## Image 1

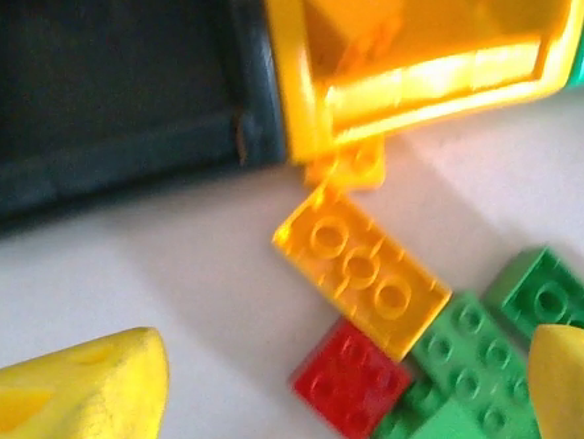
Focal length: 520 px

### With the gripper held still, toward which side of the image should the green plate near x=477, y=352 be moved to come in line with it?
left

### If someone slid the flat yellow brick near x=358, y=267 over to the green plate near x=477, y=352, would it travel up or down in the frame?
down

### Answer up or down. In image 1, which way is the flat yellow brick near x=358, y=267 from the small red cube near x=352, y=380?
up

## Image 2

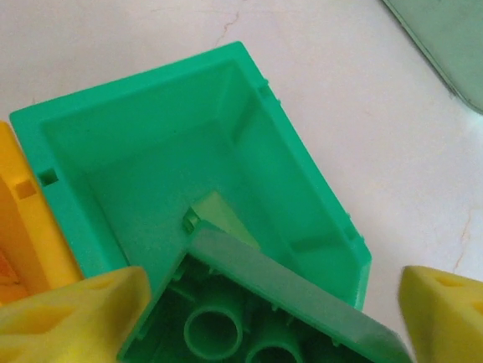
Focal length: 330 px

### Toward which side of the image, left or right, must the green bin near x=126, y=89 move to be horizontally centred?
right

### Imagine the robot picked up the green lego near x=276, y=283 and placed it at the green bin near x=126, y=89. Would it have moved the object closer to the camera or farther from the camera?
farther

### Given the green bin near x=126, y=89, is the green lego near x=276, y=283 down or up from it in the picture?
down

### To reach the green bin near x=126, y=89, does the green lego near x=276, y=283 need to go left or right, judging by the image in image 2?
left

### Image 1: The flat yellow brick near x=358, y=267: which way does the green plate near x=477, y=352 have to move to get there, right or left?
left

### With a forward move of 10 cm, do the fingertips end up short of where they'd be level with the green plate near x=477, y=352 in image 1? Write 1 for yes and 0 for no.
0

